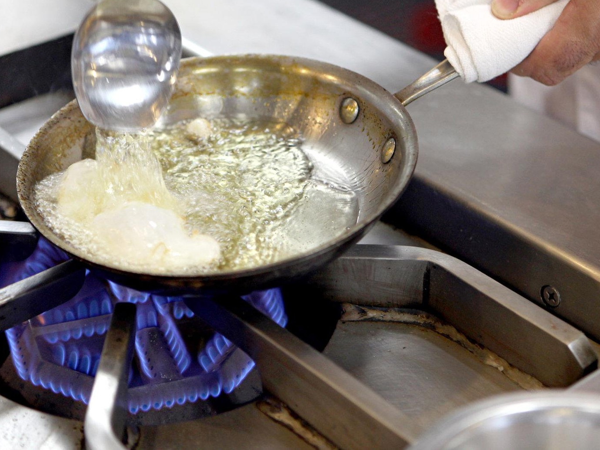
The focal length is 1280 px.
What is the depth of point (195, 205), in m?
0.689
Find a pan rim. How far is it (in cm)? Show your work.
Position in the image: (262, 269)
Edges: (37, 230), (415, 144)
Apparent size = √((415 - 37)² + (230 - 144)²) = 388 px
Physical size ≈ 19.0 cm
Distance = focal length × physical size / apparent size = 1280 × 19.0 / 388 = 62.7 cm
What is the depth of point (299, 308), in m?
0.698
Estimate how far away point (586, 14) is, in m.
0.713
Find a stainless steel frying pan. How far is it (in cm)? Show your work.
Position in the image: (262, 93)
Edges: (16, 187), (453, 76)
Apparent size = √((453 - 16)² + (187 - 76)²) = 451 px
Physical size ≈ 25.7 cm
Distance = focal length × physical size / apparent size = 1280 × 25.7 / 451 = 72.9 cm
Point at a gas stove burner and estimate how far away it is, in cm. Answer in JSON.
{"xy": [158, 345], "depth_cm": 66.8}
